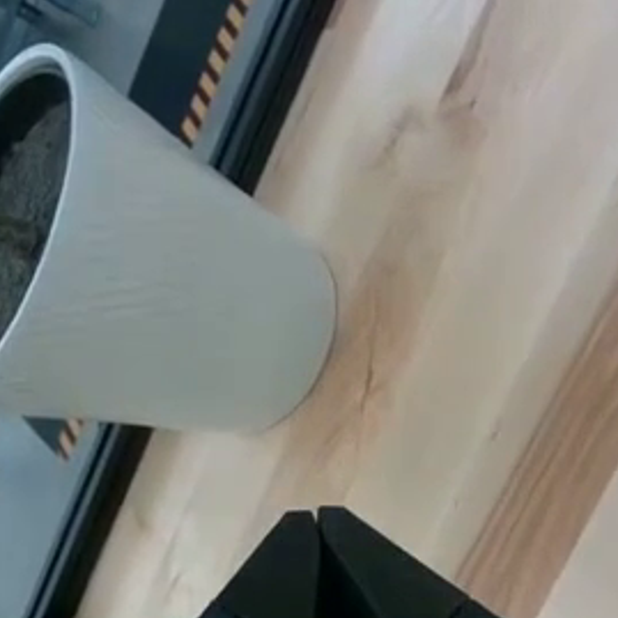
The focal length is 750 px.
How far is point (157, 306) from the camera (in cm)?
24.5
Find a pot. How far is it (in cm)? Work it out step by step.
Position in the image: (171, 327)
Edges: (112, 420), (136, 109)
Size in pixels = √((136 − 112)² + (420 − 109)²) = 312 px
Real size ≈ 10.9 cm
Depth = focal length × real size / size in pixels = 750 × 10.9 / 312 = 26.2 cm
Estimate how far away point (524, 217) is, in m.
0.259
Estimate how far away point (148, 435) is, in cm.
39.8
